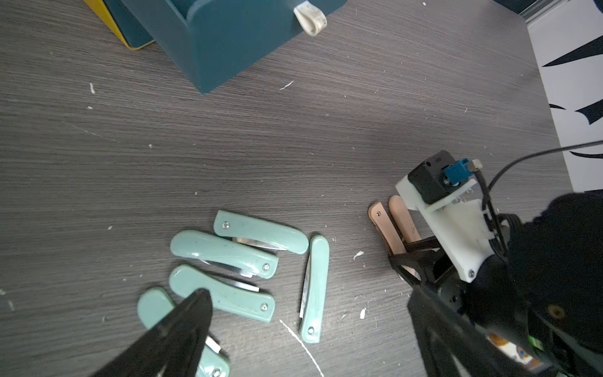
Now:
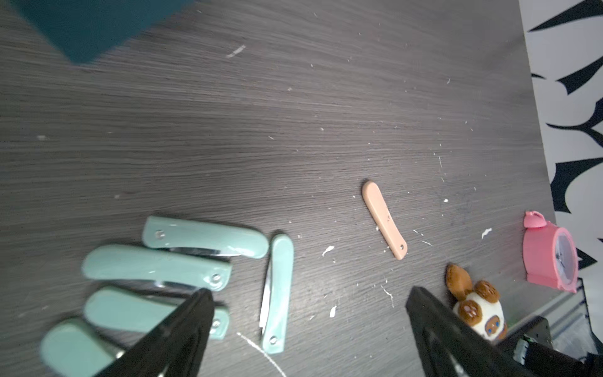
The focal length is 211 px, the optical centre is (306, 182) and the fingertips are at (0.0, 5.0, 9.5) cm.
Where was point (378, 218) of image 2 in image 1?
[405, 229]
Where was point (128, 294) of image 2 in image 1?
[200, 272]
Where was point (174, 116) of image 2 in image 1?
[239, 134]
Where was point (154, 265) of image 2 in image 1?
[220, 250]
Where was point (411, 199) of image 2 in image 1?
[433, 214]
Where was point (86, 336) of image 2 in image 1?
[169, 302]
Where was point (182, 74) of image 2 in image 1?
[247, 102]
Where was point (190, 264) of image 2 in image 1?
[247, 253]
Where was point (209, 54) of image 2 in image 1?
[267, 87]
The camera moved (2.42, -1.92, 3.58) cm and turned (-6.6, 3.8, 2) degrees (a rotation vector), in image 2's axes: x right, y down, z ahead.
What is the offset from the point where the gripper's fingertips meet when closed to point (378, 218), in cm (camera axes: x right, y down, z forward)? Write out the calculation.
Match in image 1: (405, 229)
Lens distortion: small
Without the rotation = (405, 229) rotated by (6.6, -3.8, -2) degrees = (388, 200)
Parallax in y = 200 - 218 = -18 px
Pixels from centre = 200 - 182 = 18 px
Depth = (focal length · move down - pixels from centre · move ahead) / parallax = (211 · (-1.92) - 18 · 3.58) / (-18) = (-405.12 - 64.44) / (-18) = -469.56 / (-18) = 26.1 cm
Right of the camera ≈ 9.0 cm
Down from the camera ≈ 4.2 cm
From the fingertips = (right, down, depth) - fingertips = (9.0, 4.2, 26.1) - (0.0, 5.0, 9.5) = (9.0, -0.8, 16.6) cm
Between the fingers? no
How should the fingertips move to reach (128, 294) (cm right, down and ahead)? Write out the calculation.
Match in image 1: (200, 272)
Lens distortion: small
Without the rotation = (200, 272) rotated by (6.6, -3.8, -2) degrees = (190, 251)
Parallax in x = 190 - 128 = 62 px
Pixels from centre = 190 - 306 = -116 px
Depth = (focal length · move right - pixels from centre · move ahead) / parallax = (211 · 2.42 - (-116) · 3.58) / 62 = (510.62 - (-415.28)) / 62 = 925.9 / 62 = 14.9 cm
Right of the camera ≈ -12.6 cm
Down from the camera ≈ 7.5 cm
From the fingertips = (right, down, depth) - fingertips = (-12.6, 7.5, 14.9) - (0.0, 5.0, 9.5) = (-12.6, 2.5, 5.4) cm
Between the fingers? no
